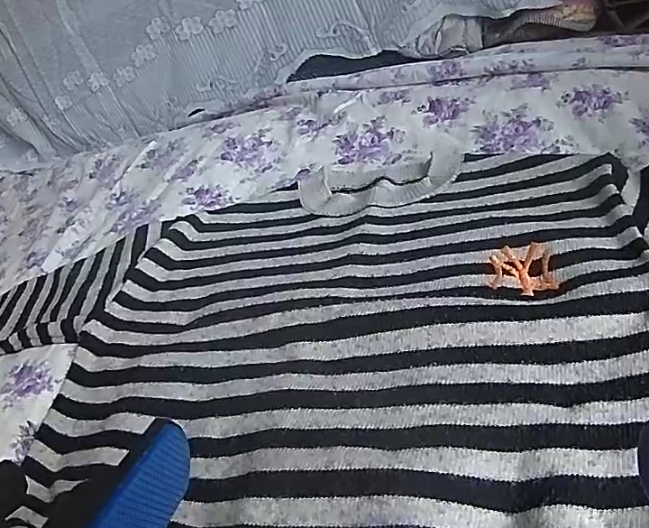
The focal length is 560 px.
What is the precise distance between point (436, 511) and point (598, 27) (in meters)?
0.70

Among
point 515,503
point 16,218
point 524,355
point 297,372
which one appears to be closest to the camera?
point 515,503

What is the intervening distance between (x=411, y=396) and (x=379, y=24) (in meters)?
0.63

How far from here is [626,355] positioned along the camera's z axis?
243mm

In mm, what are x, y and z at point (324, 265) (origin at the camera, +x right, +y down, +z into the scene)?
(0, 1, 407)

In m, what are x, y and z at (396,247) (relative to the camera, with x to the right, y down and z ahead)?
(0.052, -0.012, 0.400)

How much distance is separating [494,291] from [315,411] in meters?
0.13

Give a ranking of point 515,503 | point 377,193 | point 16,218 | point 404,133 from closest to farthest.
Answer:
point 515,503, point 377,193, point 404,133, point 16,218

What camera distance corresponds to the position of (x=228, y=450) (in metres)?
0.28

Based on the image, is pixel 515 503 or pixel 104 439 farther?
pixel 104 439

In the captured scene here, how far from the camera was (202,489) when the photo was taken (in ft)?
0.86

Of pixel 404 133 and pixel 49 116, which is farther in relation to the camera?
pixel 49 116

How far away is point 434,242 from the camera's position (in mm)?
387

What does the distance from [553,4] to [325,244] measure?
1.536 ft

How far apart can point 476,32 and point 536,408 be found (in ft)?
2.01

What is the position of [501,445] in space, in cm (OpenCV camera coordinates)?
(7.6, 8.0, 22.6)

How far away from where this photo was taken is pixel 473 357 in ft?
0.91

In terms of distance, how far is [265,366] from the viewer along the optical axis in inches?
12.92

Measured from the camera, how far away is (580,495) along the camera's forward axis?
194mm

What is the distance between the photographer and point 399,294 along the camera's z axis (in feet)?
1.13

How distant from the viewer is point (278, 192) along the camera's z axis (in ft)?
1.77

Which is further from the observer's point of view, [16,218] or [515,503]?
[16,218]

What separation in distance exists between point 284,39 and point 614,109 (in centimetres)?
52.6
